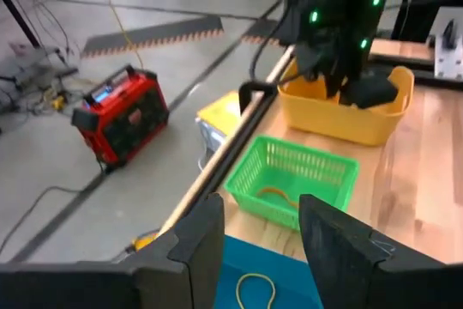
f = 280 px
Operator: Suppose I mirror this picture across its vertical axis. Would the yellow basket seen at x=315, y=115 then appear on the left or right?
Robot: left
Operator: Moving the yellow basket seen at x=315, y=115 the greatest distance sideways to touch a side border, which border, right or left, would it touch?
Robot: left
